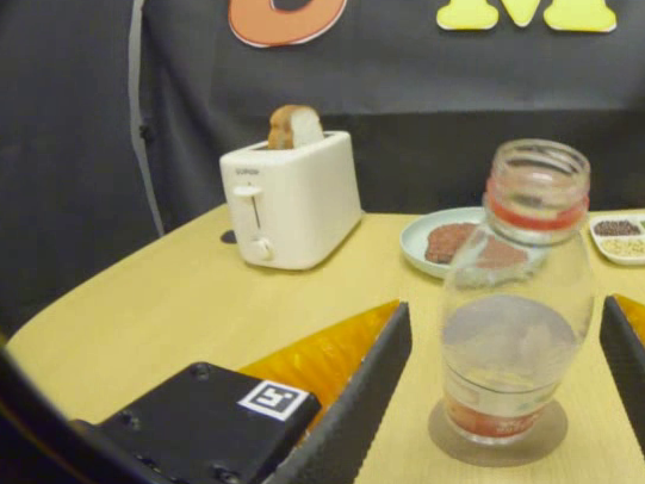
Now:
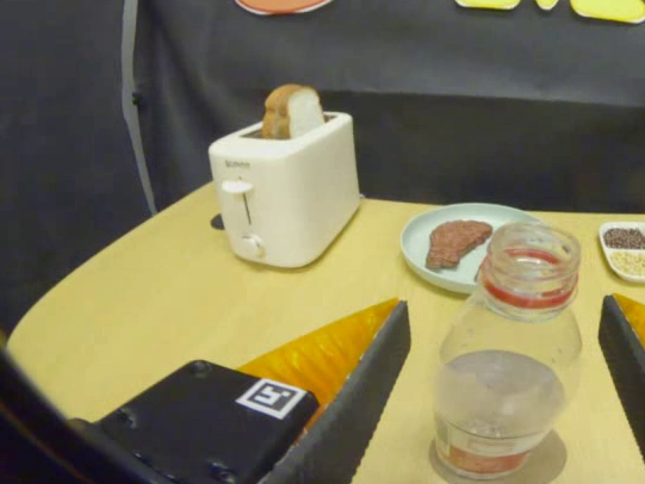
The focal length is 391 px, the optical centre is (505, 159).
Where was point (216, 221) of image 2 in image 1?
[226, 235]
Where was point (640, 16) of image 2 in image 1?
[611, 24]
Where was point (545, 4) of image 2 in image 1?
[521, 21]
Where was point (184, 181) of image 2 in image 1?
[191, 206]
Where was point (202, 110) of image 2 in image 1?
[207, 138]
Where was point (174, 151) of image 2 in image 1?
[182, 178]
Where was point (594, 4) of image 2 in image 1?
[566, 17]
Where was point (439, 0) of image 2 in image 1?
[423, 25]
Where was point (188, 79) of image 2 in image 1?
[194, 109]
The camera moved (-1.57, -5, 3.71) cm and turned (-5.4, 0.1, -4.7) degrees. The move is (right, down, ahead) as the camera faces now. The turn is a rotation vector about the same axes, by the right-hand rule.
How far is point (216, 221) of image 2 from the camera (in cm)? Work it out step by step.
In image 1: (226, 235)
Lens distortion: too large to triangulate
Depth ≈ 46.8 cm
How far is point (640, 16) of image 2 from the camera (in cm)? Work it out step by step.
In image 1: (611, 24)
Lens distortion: too large to triangulate
Depth ≈ 63.4 cm
